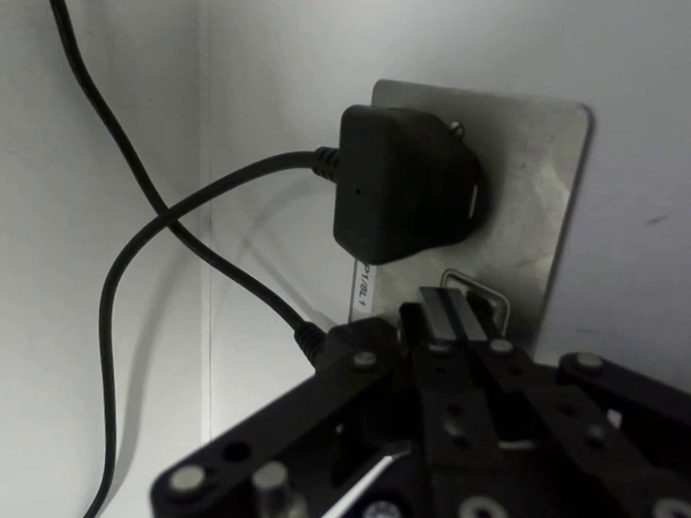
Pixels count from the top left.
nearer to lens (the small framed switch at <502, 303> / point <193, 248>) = the small framed switch at <502, 303>
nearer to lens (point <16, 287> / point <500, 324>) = point <500, 324>
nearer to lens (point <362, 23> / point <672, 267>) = point <672, 267>
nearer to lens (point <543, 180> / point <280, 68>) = point <543, 180>
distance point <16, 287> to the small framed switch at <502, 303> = 271 millimeters
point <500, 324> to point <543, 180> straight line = 45 millimeters
